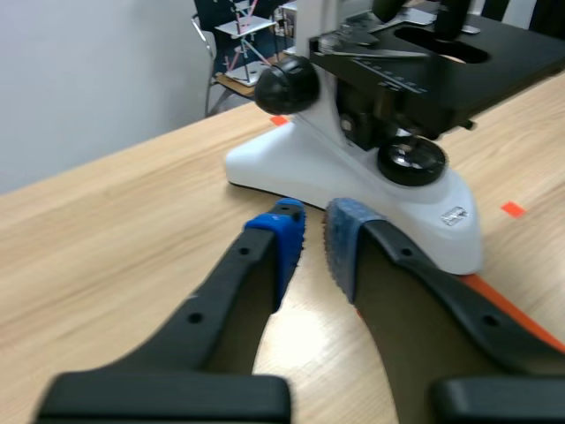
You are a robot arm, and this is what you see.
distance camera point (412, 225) 309 millimeters
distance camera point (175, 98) 1413 millimeters
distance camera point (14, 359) 299 millimeters
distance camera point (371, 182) 329 millimeters
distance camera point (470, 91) 204 millimeters
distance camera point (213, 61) 1265 millimeters
